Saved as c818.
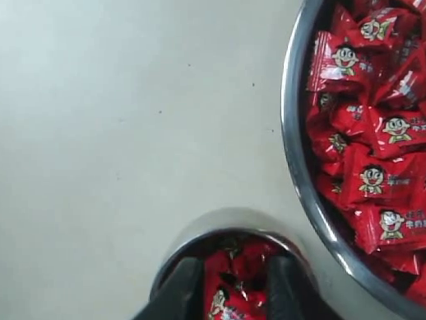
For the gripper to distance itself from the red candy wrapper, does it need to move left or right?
left
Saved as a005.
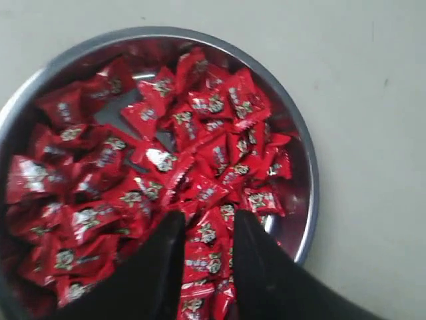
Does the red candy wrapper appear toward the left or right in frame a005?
left
